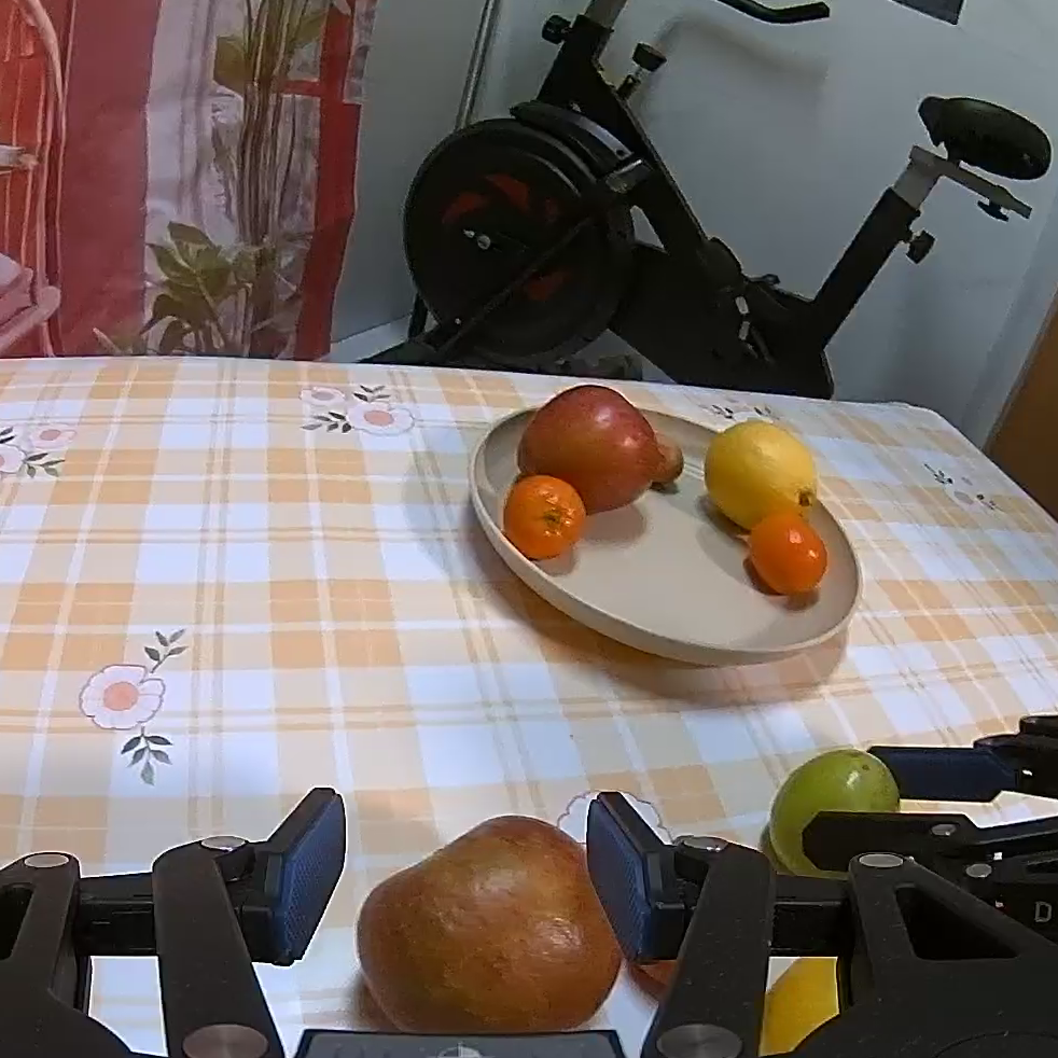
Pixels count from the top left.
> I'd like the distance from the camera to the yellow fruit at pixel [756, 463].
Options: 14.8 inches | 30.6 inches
14.8 inches
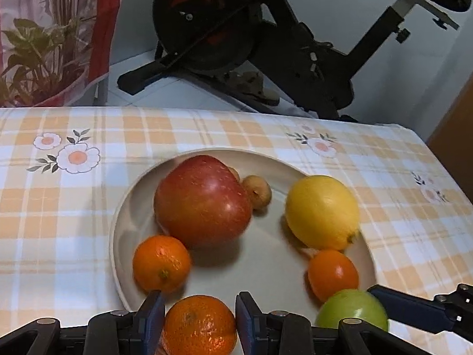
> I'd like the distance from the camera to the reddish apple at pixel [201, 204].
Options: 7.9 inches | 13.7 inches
7.9 inches
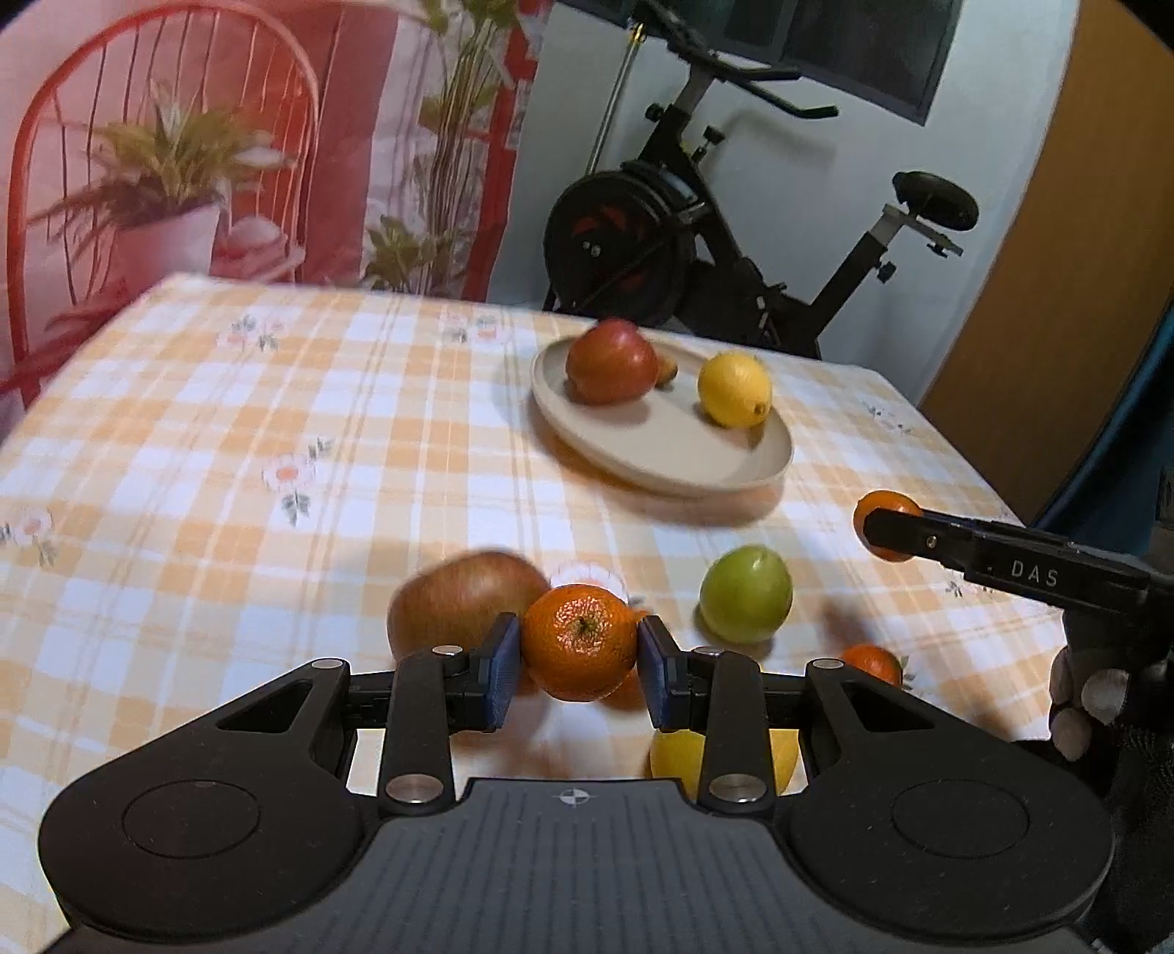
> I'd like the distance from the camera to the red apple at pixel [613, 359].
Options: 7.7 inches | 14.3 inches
14.3 inches
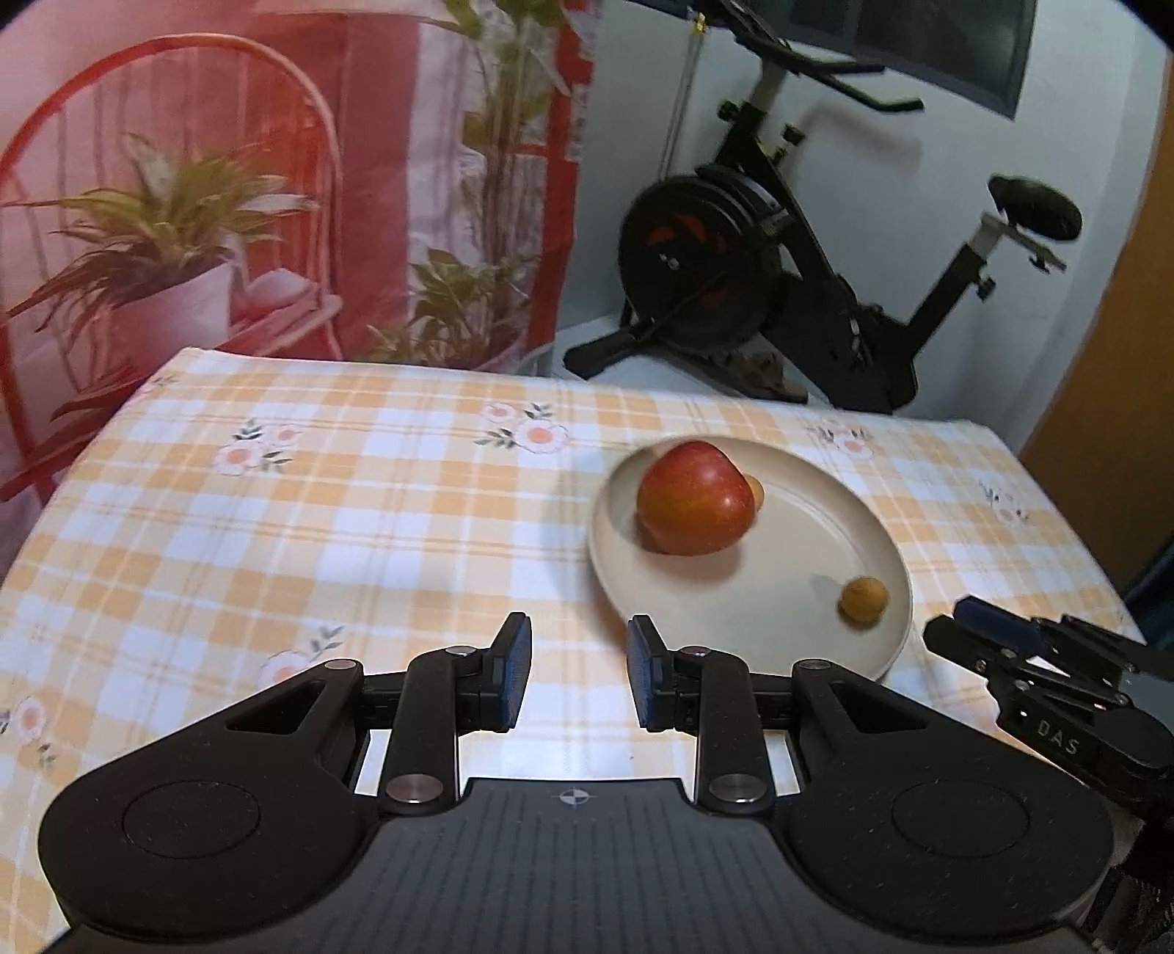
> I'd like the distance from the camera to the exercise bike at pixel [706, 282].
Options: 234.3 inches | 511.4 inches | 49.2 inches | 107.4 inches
49.2 inches
